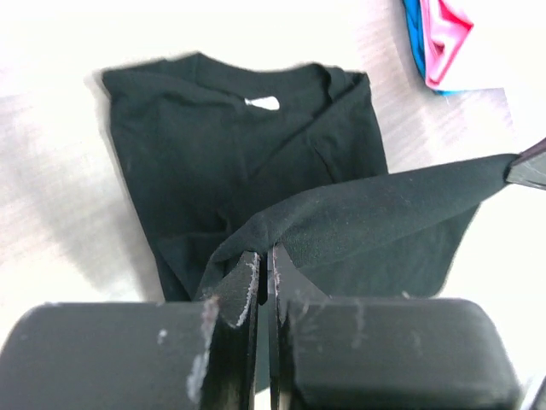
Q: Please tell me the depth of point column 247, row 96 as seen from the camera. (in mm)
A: About 296 millimetres.
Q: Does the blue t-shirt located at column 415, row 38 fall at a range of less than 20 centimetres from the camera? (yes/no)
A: No.
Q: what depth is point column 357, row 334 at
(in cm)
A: About 3.2 centimetres.
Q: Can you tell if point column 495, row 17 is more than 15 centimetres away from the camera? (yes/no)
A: Yes.
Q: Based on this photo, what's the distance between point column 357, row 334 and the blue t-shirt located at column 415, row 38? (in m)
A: About 0.482 metres.
